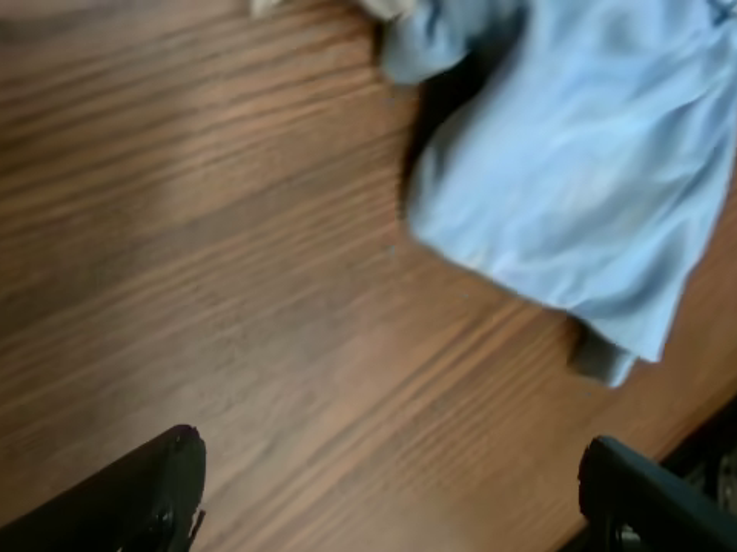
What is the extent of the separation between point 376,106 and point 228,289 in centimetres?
8.1

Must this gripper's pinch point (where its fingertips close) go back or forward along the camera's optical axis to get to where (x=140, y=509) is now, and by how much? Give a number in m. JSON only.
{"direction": "back", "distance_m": 0.020}

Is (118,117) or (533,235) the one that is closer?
(118,117)

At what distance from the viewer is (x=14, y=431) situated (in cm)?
15.7

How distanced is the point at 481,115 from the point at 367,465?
156mm

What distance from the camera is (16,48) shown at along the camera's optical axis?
13.0cm

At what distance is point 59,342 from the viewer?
0.508 ft

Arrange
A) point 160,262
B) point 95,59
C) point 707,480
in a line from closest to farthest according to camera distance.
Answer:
point 95,59
point 160,262
point 707,480

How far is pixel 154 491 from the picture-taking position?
0.079 m

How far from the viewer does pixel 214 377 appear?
180 mm

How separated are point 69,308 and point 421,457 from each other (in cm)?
16.3

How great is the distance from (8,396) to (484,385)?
0.615 ft

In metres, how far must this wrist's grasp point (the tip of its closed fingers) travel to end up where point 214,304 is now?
0.098

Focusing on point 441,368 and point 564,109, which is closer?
point 564,109

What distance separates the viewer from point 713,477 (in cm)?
33.8

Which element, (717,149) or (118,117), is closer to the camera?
(118,117)

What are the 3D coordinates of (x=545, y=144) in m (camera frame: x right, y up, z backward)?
(0.070, 0.051, -0.192)

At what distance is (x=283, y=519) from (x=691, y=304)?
27.1cm

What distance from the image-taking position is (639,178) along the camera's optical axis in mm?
216

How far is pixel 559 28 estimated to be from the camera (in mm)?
169

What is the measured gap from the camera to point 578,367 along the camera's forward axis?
270 millimetres

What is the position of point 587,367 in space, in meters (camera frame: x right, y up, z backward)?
(0.122, -0.051, -0.270)

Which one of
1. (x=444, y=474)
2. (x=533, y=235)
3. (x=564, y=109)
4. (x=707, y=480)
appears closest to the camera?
(x=564, y=109)

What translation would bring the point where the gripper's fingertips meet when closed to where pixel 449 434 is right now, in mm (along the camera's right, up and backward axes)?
(35, -44, -146)

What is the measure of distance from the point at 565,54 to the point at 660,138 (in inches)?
2.90

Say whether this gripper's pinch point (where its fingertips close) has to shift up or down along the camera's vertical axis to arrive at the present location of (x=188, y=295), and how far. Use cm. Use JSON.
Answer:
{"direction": "up", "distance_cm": 2.8}

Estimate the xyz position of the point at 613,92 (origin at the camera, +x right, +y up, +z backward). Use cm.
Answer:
(9.6, 7.2, -18.9)
